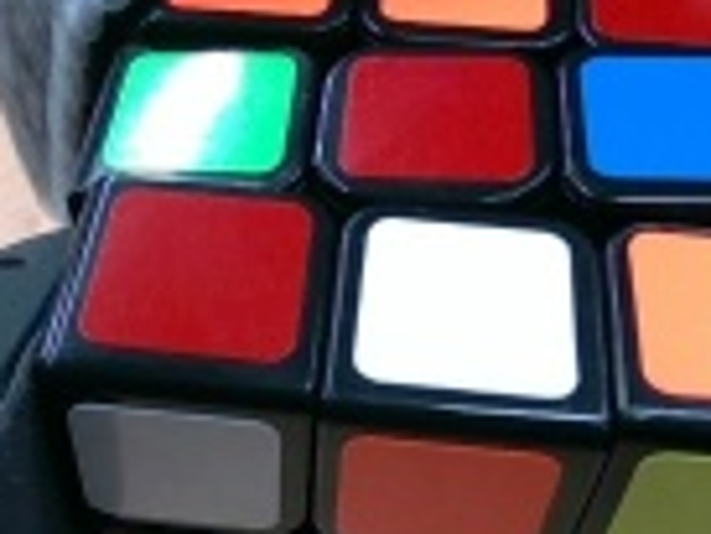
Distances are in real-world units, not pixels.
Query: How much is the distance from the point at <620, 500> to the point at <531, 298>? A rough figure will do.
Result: 16 mm
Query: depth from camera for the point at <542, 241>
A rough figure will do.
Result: 89 mm
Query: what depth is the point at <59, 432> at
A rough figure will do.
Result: 85 mm
